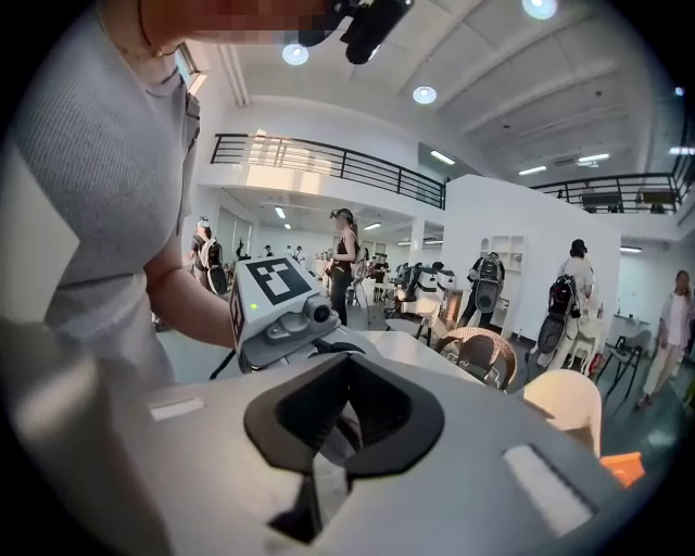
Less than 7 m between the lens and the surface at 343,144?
Yes.
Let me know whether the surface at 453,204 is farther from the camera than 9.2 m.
No.
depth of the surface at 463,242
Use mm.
Approximately 3454 mm.
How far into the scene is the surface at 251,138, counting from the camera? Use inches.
Approximately 109.8 in.
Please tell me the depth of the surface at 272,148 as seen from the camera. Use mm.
Approximately 2985 mm.
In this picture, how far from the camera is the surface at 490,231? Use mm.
Approximately 2758 mm.
